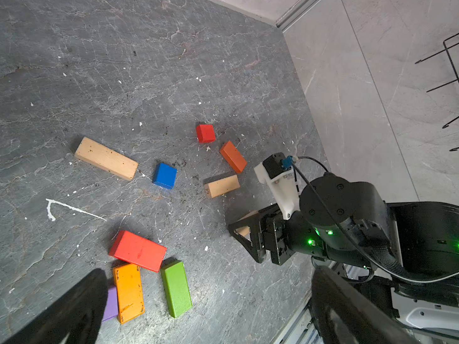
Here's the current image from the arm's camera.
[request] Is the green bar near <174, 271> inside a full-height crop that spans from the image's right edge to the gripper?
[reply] no
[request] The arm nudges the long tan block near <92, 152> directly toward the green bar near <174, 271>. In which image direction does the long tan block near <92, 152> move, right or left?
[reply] right
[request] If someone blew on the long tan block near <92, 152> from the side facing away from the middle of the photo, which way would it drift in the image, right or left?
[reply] right
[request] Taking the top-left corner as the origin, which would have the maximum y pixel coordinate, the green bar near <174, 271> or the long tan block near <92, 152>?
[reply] the green bar
